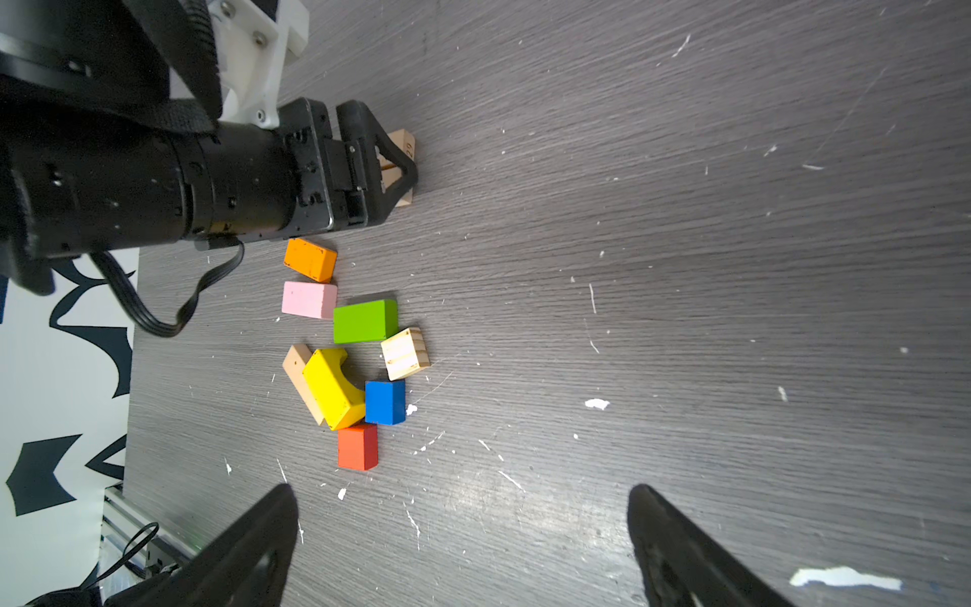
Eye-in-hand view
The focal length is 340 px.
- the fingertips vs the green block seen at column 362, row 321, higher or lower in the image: lower
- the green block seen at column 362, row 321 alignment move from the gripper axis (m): 0.081 left, 0.046 down
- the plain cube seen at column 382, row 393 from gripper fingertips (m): 0.173
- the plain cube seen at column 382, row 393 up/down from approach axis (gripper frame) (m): 0.082 down
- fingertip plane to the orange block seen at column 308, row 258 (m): 0.241
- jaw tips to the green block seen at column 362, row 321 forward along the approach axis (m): 0.178
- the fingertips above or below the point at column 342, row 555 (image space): above
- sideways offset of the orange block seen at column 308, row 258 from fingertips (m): 0.142 left
